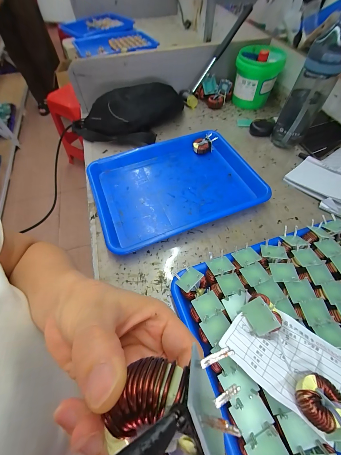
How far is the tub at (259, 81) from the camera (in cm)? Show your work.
Opposite edges: (257, 44), (257, 109)
Real size ≈ 18.9 cm
Apparent size = 109 − 44 = 65 px
Focal length ≈ 190 px
Depth = focal length × real size ÷ apparent size = 190 × 18.9 ÷ 65 = 55.2 cm
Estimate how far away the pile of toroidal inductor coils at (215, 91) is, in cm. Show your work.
Opposite edges: (227, 79), (208, 107)
Real size ≈ 10.4 cm
Apparent size = √((227 − 208)² + (107 − 79)²) = 34 px
Depth = focal length × real size ÷ apparent size = 190 × 10.4 ÷ 34 = 58.1 cm
